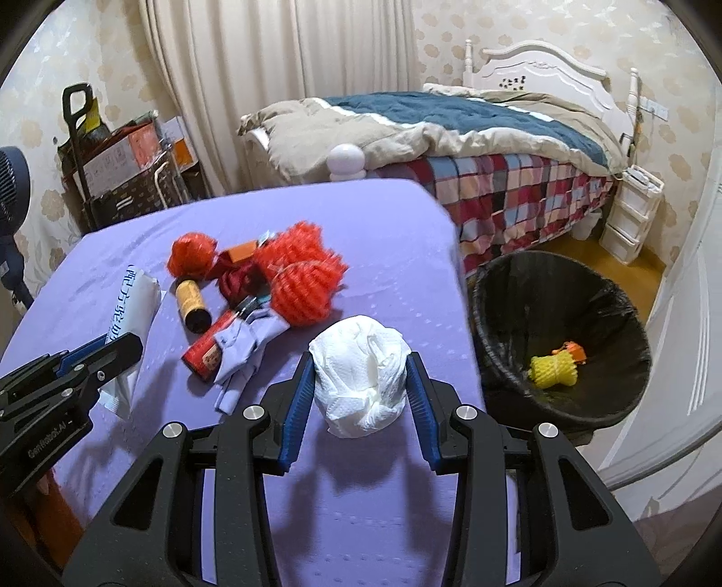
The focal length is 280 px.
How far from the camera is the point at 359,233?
276mm

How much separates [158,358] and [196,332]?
44 millimetres

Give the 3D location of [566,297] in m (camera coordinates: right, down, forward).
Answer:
(0.324, 0.010, 0.352)

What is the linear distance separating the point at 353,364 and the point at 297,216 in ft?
0.829

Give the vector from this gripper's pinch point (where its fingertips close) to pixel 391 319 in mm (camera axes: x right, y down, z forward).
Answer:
(19, -17, 61)

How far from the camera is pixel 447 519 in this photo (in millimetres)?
94

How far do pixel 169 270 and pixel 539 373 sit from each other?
0.470 metres

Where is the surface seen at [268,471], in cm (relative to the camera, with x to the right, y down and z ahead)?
(-2.6, 5.1, 6.3)

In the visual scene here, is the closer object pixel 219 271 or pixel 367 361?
pixel 367 361

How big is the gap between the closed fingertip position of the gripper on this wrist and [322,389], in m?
0.027

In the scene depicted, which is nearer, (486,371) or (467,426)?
(467,426)

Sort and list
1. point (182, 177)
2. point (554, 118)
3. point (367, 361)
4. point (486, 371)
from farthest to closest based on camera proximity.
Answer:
point (182, 177)
point (554, 118)
point (486, 371)
point (367, 361)

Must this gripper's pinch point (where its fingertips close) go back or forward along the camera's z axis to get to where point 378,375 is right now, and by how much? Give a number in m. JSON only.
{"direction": "back", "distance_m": 0.020}

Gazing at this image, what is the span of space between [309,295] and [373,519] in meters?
0.133

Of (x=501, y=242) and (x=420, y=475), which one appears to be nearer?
(x=420, y=475)

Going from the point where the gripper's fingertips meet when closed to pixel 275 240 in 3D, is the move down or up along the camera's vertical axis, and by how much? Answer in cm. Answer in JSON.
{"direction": "up", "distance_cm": 7.1}

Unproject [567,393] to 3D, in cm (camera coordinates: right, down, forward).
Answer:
(28.3, 14.1, 28.6)

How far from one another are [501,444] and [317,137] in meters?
0.601

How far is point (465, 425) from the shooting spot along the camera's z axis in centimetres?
7.0

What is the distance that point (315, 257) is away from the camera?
7.13 inches

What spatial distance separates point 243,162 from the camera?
1.742 metres

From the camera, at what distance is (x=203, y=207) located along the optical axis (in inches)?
15.34

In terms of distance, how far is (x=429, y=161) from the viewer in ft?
1.675

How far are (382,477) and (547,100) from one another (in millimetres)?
2046

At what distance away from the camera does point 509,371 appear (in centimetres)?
22.6

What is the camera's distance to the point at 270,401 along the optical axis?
8.4cm

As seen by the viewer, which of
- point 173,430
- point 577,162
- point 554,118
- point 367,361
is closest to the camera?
point 173,430
